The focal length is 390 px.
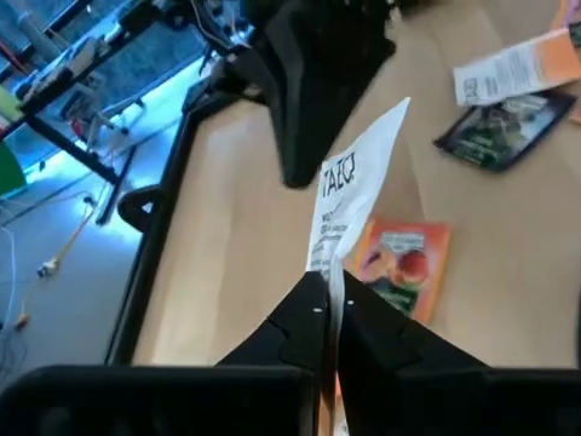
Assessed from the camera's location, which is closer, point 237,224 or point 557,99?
point 557,99

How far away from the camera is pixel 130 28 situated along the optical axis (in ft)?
5.407

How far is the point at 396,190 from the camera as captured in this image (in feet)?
1.018

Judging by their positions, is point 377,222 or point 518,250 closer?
point 518,250

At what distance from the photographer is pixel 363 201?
0.105 m

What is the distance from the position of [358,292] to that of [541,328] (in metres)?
0.169

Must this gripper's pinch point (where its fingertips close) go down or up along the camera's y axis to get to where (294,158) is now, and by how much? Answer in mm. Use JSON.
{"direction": "up", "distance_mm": 48}

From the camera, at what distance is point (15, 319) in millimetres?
2593

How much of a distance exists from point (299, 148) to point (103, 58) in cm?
191.1

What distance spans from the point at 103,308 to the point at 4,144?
9.468 ft

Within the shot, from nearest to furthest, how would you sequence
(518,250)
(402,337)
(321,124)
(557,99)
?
(402,337) < (321,124) < (518,250) < (557,99)

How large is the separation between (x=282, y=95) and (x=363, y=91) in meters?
0.040

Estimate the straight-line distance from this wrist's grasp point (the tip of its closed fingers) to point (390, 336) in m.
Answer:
0.042

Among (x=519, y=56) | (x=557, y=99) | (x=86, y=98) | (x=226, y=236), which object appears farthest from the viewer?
(x=86, y=98)

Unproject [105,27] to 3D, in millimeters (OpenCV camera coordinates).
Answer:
(-849, -876, 1797)

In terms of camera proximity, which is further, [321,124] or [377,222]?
[377,222]

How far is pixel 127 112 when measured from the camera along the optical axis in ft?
12.174

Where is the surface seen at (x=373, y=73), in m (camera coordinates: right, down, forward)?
(0.041, -0.071, 0.192)

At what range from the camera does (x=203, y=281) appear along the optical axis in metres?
0.380

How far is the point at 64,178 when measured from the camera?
3.682m

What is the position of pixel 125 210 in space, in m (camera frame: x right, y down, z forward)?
(-0.212, -0.010, 0.502)

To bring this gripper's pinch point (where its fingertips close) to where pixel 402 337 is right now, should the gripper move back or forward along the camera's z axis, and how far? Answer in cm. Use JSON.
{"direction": "back", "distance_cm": 4.2}

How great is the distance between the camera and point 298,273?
12.56 inches

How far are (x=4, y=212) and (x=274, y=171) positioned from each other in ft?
15.691

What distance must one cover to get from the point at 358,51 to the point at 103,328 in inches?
83.47

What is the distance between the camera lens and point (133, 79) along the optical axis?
3.447 meters

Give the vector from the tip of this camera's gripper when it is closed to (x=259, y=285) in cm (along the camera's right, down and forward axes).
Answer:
(-3.7, 3.7, 22.6)
